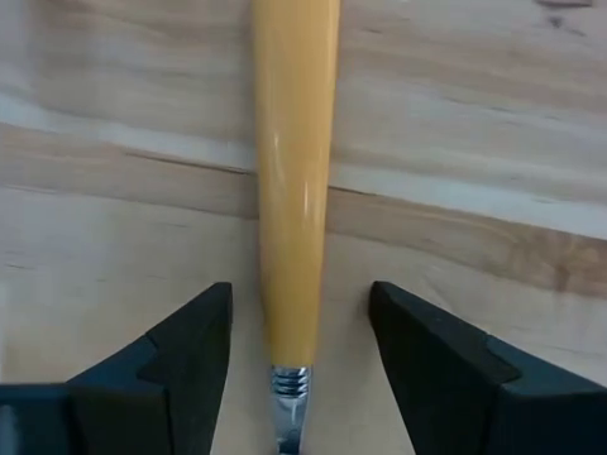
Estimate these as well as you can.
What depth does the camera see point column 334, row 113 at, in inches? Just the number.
3.9
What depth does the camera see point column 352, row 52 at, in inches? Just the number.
3.8
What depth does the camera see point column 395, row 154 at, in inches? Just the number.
4.0
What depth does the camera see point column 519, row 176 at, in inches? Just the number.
4.1
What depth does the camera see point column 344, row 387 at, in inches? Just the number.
4.6
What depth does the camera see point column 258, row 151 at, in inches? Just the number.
3.7
